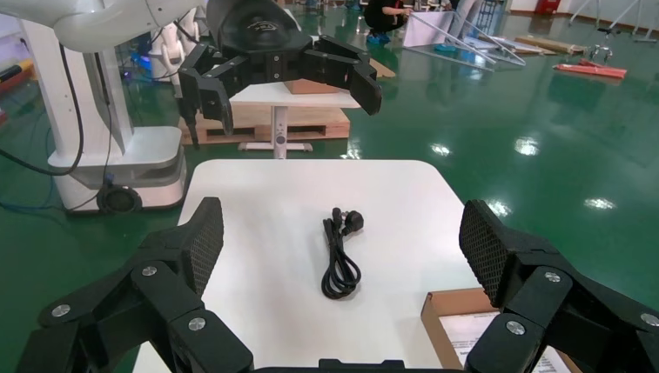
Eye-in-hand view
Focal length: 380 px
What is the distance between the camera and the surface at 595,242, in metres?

1.785 metres

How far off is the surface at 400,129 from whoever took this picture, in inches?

108.7 inches

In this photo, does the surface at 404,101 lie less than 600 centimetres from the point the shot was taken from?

Yes

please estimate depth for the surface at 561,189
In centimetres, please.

214.2 centimetres

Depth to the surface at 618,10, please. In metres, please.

5.621 metres

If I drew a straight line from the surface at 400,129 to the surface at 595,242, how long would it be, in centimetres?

139.2 centimetres

